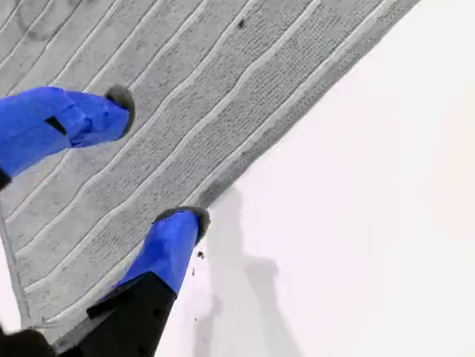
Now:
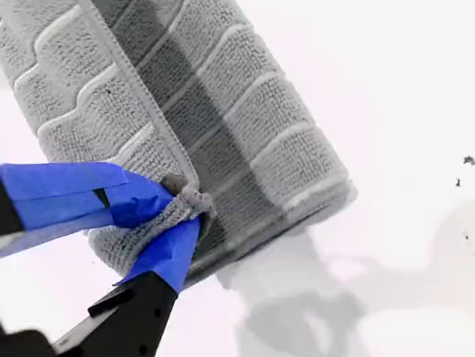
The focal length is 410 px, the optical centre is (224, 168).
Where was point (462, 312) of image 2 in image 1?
out of view
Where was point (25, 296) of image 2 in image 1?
out of view
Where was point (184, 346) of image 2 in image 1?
out of view
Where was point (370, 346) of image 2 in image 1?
out of view
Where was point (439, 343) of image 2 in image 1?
out of view
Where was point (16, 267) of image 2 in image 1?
out of view
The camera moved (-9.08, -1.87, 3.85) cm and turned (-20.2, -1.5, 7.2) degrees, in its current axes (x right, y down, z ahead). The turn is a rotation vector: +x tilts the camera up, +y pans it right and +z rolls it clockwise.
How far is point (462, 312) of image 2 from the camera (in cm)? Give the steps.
Same point in image 1: out of view, so can't triangulate
Depth by eye ≈ 17.6 cm
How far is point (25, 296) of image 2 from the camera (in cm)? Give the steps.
Same point in image 1: out of view, so can't triangulate
Depth by eye ≈ 29.3 cm
